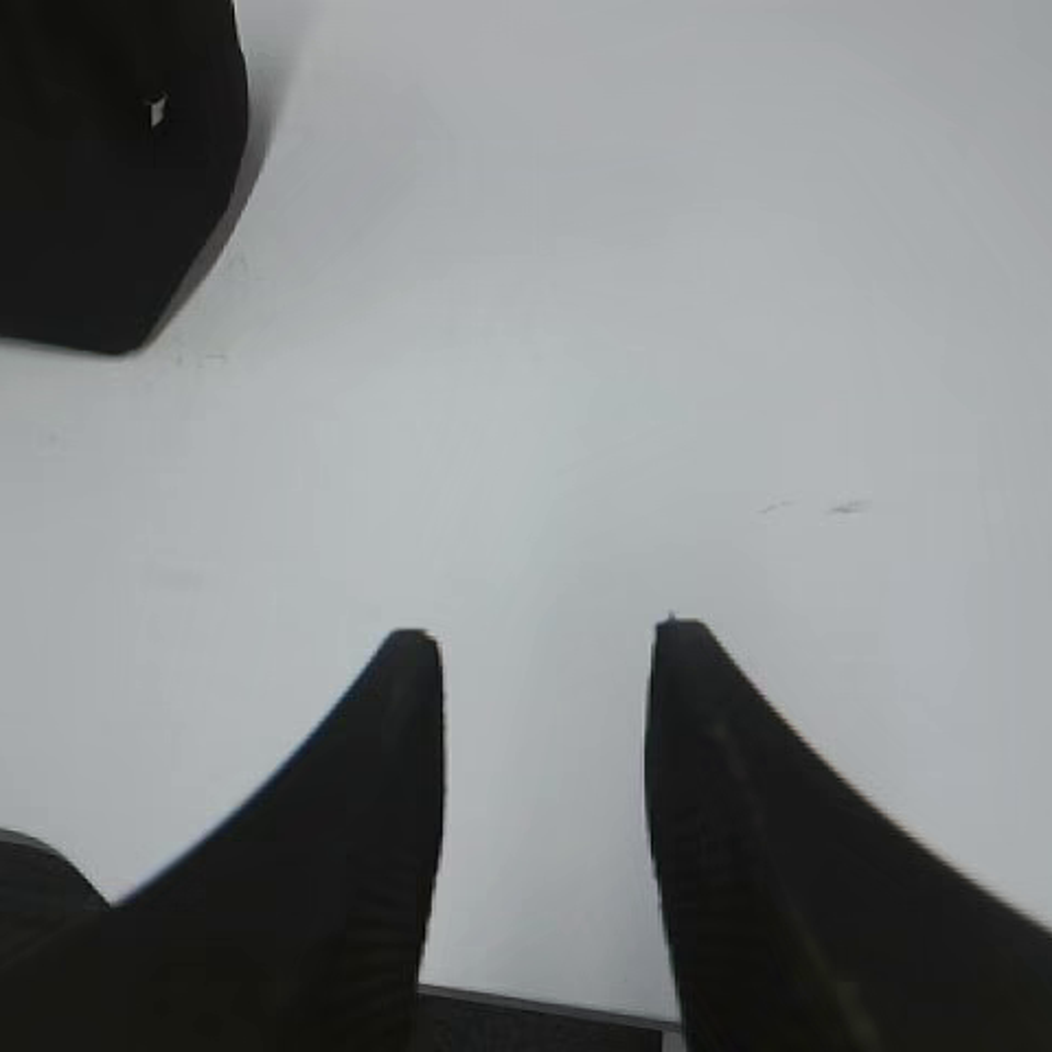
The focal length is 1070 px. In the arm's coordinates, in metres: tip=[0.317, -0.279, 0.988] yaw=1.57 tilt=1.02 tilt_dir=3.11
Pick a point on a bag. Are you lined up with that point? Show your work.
Bag: at (42, 165)
Spot straight below the gripper: (505, 1014)
Error right in the picture: about -0.162 m
Error up in the picture: about 0.254 m
Picture right, in the arm's axes = (cos(yaw), sin(yaw)) = (cos(1.57), sin(1.57)) = (0.001, 1.000)
Picture up, in the arm's axes = (-sin(yaw), cos(yaw)) = (-1.000, 0.001)
Move = error right * picture right + error up * picture up = -0.162 * (0.001, 1.000) + 0.254 * (-1.000, 0.001) = (-0.254, -0.162) m
Goal = tip + move = (0.317, -0.279) + (-0.254, -0.162) = (0.063, -0.441) m
Distance to move = sqrt((-0.254)^2 + (-0.162)^2) = 0.301 m
Lined up (within 0.02 m)? 0.301 >= 0.02, so no
